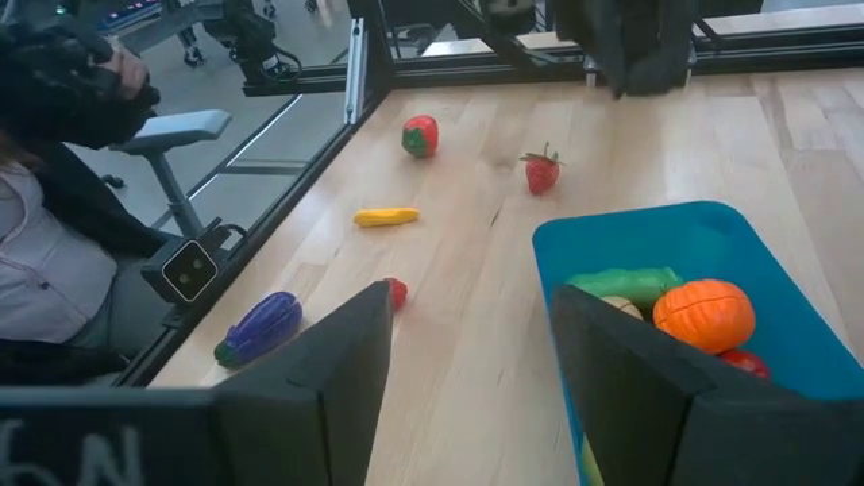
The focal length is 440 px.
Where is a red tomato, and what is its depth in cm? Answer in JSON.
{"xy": [421, 127], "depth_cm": 50.6}
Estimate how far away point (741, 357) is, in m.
0.254
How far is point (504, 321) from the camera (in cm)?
33.2
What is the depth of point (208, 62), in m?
4.409
